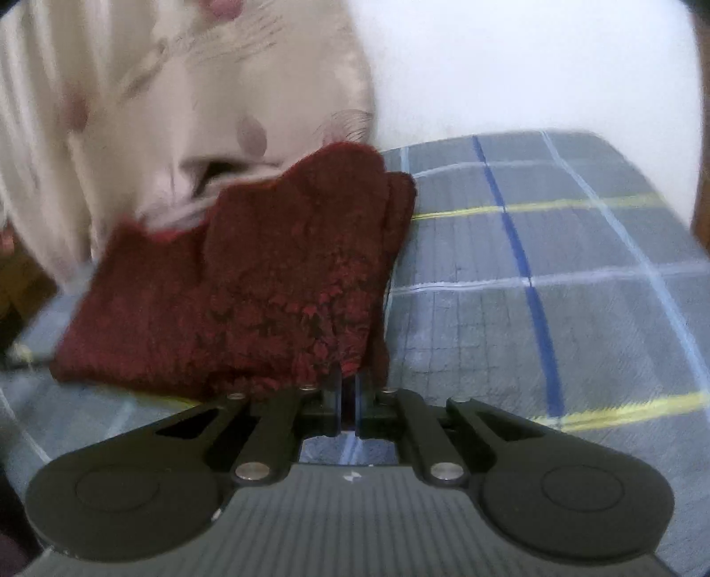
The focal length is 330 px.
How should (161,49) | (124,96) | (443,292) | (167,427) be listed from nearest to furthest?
(167,427) < (443,292) < (161,49) < (124,96)

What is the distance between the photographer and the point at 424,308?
21.4 cm

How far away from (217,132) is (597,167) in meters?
0.556

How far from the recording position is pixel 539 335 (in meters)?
0.169

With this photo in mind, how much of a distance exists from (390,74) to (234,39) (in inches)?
10.25

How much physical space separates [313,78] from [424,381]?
0.478 m

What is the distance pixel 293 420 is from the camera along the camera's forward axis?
7.6cm

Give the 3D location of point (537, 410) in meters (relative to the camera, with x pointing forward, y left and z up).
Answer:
(0.137, -0.092, -0.056)

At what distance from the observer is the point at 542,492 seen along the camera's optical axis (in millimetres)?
44

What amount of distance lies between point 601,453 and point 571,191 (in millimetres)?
310

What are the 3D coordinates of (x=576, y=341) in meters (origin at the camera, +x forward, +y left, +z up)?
(0.155, -0.129, -0.025)

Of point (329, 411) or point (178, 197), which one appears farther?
point (178, 197)

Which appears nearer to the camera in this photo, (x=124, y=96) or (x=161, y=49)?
(x=161, y=49)

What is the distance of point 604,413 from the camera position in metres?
0.119

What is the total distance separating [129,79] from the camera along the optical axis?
45.5 centimetres

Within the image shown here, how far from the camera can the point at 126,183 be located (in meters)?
0.590

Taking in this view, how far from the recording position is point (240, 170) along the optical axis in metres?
0.531

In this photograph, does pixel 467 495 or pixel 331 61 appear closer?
pixel 467 495

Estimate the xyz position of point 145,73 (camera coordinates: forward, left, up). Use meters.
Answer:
(0.445, 0.405, 0.445)

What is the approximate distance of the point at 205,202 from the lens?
542mm

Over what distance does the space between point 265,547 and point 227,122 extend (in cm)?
57.1

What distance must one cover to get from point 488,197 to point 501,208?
0.026 metres

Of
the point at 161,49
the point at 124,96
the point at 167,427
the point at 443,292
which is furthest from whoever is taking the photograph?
the point at 124,96
